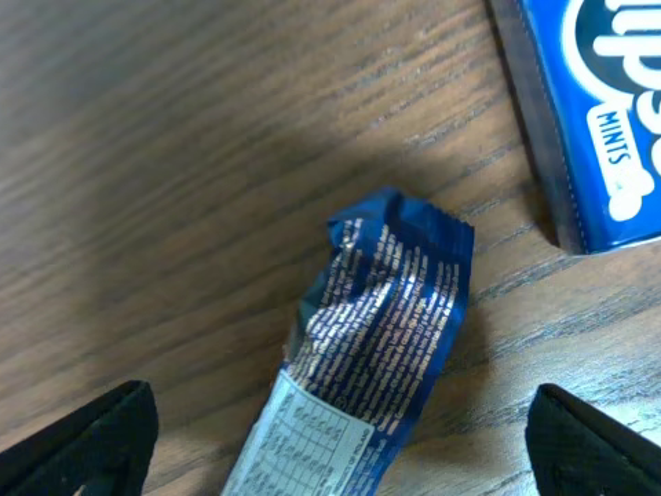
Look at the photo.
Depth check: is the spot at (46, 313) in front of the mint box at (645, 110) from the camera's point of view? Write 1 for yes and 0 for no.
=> 0
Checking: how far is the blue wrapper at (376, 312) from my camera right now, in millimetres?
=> 92 mm
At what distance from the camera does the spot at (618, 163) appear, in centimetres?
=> 8.6 cm
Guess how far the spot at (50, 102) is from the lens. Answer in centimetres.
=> 13.2 cm
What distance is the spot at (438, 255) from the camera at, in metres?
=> 0.098 m
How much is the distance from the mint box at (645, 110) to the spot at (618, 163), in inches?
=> 0.4 in
